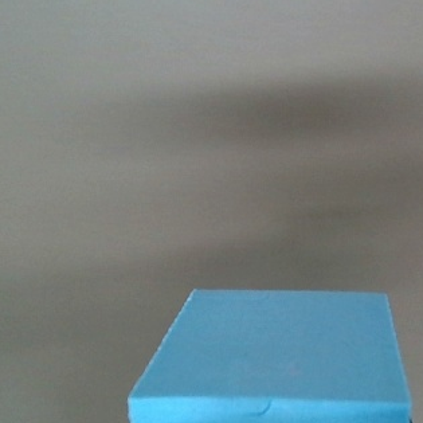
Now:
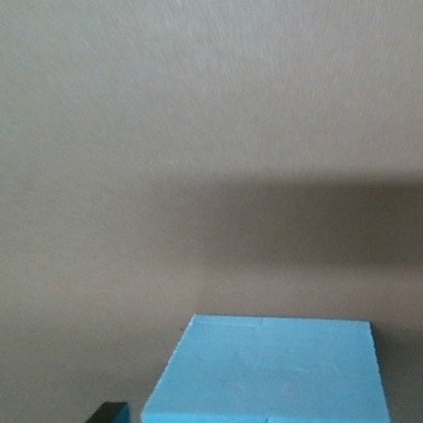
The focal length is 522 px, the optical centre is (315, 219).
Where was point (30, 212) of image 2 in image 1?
out of view
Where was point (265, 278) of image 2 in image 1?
out of view
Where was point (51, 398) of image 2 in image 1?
out of view
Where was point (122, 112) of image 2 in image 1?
out of view
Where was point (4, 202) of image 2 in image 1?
out of view
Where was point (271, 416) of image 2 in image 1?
moved
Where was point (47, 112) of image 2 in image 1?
out of view
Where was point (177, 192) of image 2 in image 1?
out of view
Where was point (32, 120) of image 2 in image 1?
out of view
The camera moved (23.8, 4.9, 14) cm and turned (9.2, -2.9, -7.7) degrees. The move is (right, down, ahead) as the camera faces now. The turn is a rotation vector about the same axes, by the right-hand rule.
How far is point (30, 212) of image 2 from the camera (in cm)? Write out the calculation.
Match in image 1: out of view, so can't triangulate
Depth: about 16.4 cm
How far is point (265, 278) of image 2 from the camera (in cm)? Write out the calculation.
Match in image 1: out of view, so can't triangulate
Depth: about 17.0 cm
